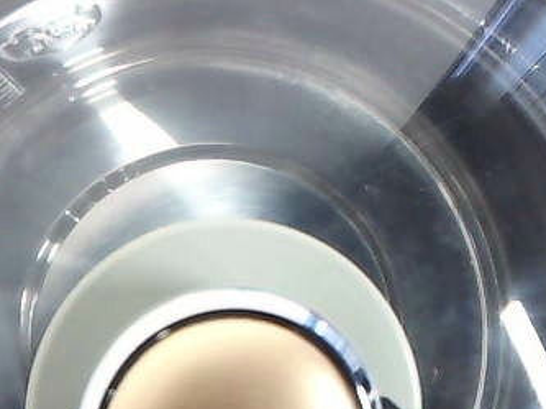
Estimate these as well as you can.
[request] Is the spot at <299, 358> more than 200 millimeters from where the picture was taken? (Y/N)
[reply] N
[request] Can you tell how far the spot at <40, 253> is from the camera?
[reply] 257 millimeters
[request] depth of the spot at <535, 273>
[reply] 231 millimeters
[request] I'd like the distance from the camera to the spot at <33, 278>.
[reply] 257 millimeters
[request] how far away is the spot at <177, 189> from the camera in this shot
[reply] 266 millimeters
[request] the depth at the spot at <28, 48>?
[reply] 194 millimeters
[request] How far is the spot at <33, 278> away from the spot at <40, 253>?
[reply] 9 millimeters
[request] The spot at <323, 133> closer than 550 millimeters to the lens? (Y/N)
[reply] Y
